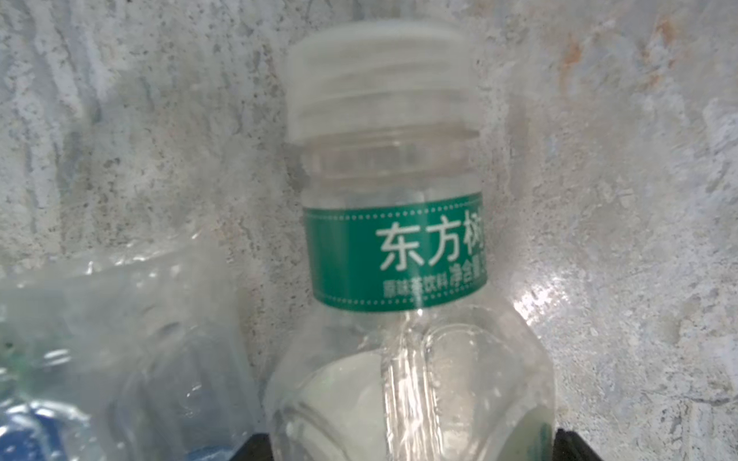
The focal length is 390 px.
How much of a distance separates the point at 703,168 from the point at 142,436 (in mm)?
205

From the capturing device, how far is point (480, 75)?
0.11 meters

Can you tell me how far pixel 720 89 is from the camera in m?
0.10

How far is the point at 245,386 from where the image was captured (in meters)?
0.14

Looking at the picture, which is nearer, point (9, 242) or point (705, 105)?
point (705, 105)

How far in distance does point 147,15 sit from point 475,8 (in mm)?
96

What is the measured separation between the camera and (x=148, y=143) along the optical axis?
0.13m

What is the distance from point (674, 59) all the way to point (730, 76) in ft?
0.06

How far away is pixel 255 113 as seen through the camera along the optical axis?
0.12 metres

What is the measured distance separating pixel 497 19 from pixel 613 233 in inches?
2.77

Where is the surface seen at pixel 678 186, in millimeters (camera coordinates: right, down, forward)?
(96, -13, 111)

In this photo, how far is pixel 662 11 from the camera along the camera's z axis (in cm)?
10.4

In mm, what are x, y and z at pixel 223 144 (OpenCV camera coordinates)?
(-44, -25, 126)

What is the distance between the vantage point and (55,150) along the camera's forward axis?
0.13 m

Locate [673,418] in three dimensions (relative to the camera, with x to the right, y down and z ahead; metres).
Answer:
(0.105, 0.061, 0.123)

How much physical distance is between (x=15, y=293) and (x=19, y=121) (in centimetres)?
5.3

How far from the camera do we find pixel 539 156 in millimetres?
115

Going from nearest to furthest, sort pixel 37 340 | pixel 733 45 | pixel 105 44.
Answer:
pixel 733 45 → pixel 105 44 → pixel 37 340

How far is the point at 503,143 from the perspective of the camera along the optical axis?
0.379 ft

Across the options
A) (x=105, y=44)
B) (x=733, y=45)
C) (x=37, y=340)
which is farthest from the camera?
(x=37, y=340)

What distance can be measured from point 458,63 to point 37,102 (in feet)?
0.42

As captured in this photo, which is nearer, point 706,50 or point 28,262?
point 706,50
